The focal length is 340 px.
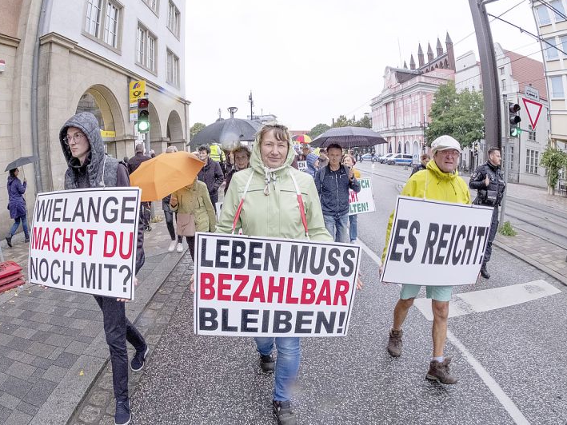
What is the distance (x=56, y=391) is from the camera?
2.71m

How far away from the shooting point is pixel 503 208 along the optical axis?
7.99 metres

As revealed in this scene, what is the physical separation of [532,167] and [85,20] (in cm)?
3759

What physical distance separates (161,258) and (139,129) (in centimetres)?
381

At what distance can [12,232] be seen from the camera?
7368 mm

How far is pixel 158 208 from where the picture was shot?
39.5 ft

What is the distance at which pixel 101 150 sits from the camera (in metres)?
2.56

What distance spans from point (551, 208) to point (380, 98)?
6953 centimetres

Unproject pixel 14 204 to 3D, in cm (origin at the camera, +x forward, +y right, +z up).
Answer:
(724, -617, 19)

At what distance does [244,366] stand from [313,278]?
144 centimetres

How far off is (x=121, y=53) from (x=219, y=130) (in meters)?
8.26

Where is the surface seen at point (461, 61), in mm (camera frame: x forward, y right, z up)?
(51427, 25266, 21730)

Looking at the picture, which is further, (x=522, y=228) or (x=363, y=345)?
(x=522, y=228)

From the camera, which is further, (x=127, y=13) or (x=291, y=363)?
(x=127, y=13)

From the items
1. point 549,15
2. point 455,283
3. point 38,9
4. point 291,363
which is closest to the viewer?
point 291,363

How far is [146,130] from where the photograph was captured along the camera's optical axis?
846 cm

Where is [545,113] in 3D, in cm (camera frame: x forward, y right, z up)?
(3410, 2423, 924)

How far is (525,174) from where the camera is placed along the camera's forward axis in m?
31.6

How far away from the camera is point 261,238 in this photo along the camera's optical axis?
2.24 metres

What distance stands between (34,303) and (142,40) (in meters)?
14.7

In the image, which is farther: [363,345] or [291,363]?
[363,345]

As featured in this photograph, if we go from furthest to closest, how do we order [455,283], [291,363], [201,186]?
[201,186] → [455,283] → [291,363]

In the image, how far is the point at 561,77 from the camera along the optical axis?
23589 millimetres
